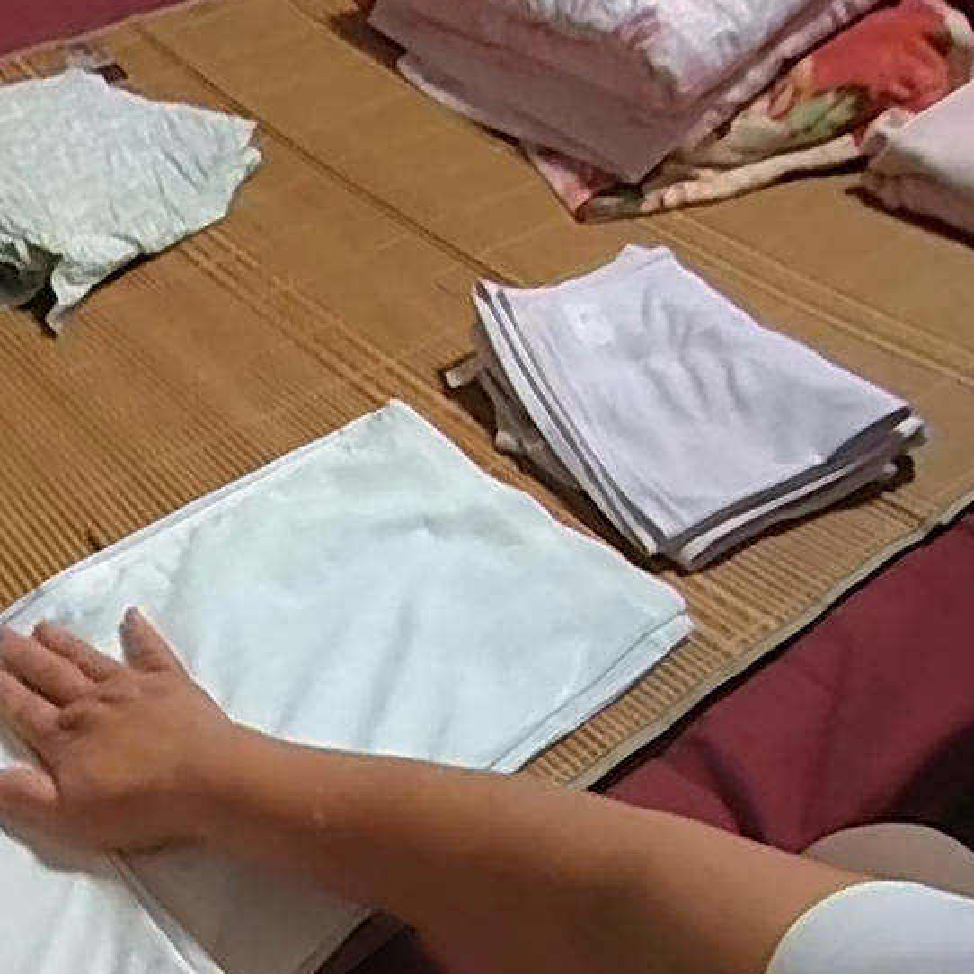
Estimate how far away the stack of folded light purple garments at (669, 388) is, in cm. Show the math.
Edge pixels: (481, 280), (831, 505)
True size ≈ 28.0 cm
Size in pixels = sqrt((831 - 481)^2 + (505 - 280)^2) = 416 px
Focal length ≈ 1150 px
Depth = focal length * true size / size in pixels = 1150 * 28.0 / 416 = 77.4 cm
